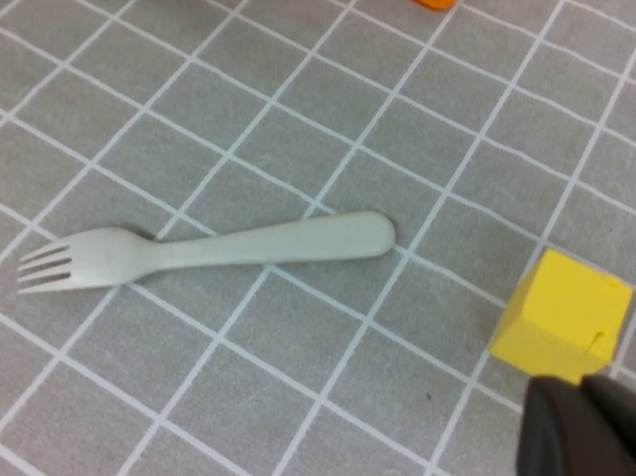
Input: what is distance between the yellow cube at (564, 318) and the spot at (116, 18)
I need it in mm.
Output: 256 millimeters
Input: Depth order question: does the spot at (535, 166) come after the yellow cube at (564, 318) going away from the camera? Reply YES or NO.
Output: YES
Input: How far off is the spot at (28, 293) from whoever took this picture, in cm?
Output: 27.7 centimeters
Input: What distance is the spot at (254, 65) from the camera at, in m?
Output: 0.346 meters
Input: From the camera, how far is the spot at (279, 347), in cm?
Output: 27.7 centimeters
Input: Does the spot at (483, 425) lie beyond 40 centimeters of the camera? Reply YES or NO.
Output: NO
